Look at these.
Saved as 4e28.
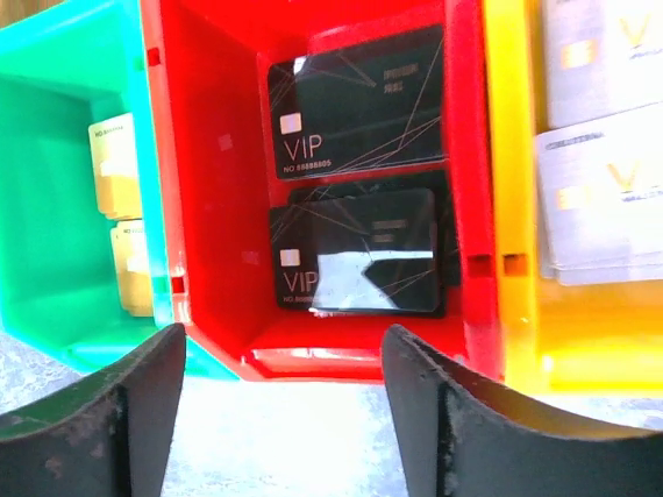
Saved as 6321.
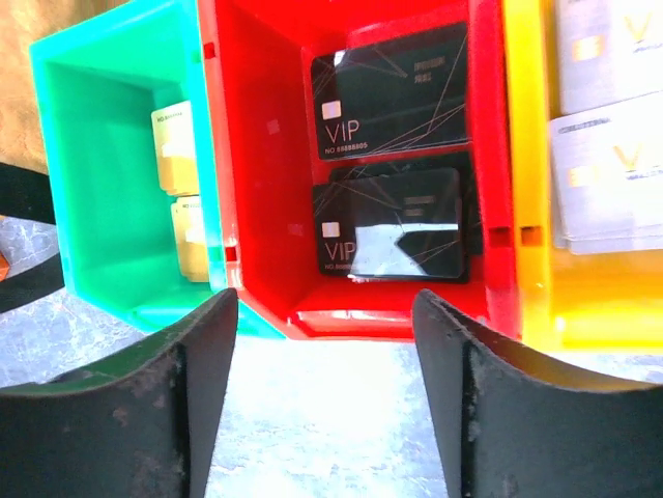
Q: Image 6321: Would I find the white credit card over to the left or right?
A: Right.
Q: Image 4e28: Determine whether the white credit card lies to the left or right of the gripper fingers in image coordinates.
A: Right.
